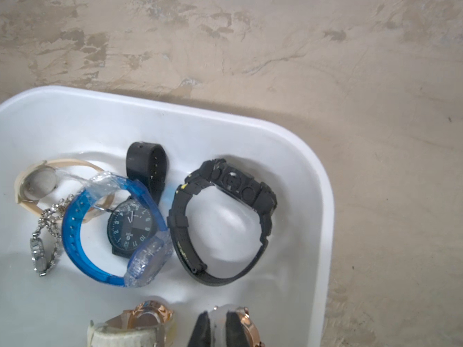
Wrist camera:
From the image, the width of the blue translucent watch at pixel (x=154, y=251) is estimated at 8 cm.
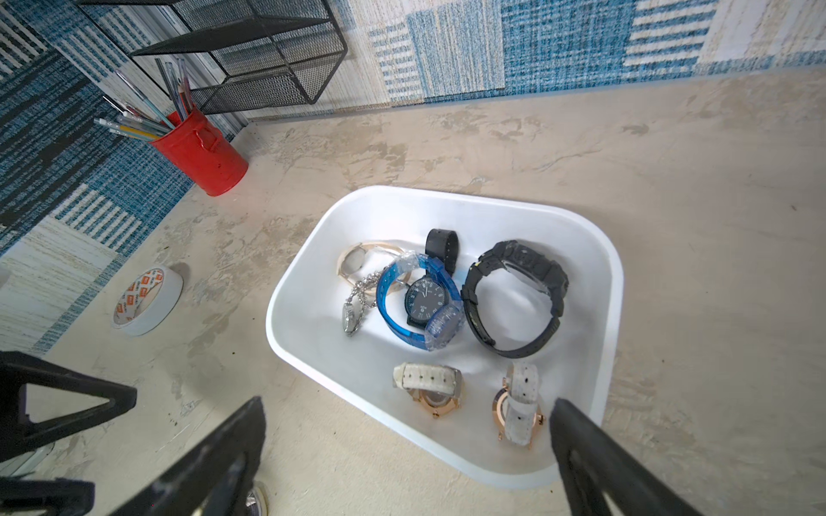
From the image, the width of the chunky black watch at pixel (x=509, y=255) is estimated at 8 cm.
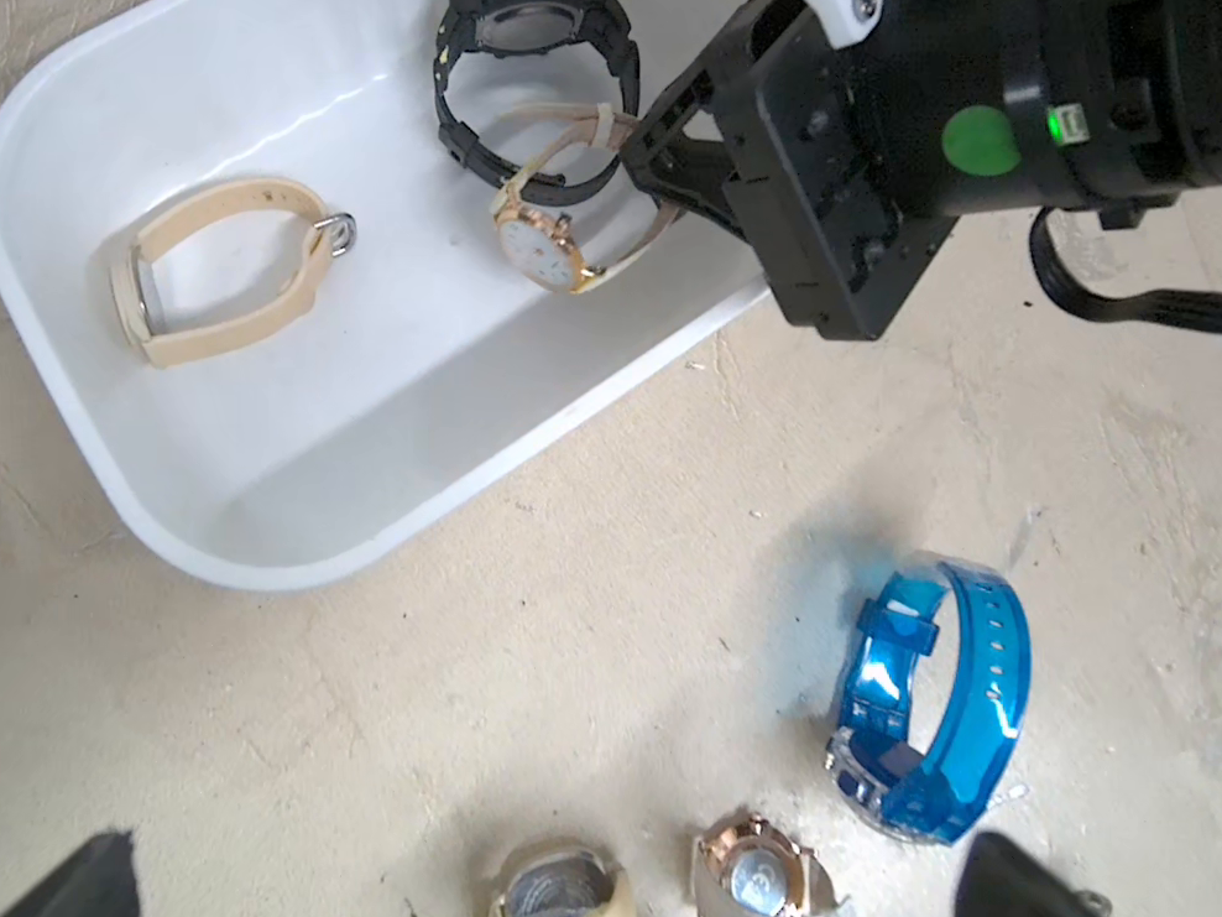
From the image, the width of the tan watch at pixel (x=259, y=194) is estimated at 8 cm.
